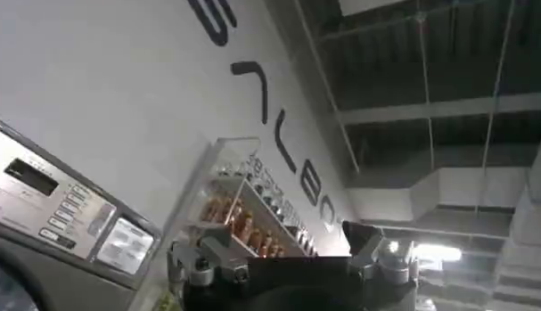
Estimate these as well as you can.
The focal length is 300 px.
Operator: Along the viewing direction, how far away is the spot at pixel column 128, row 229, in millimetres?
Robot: 615
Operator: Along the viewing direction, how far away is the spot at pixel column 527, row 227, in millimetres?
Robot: 3459
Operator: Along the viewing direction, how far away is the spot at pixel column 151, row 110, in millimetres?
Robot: 1679
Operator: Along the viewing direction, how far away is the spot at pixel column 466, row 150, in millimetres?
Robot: 4067
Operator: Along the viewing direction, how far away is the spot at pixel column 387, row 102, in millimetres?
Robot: 3631
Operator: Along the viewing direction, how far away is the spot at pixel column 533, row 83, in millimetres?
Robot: 2837
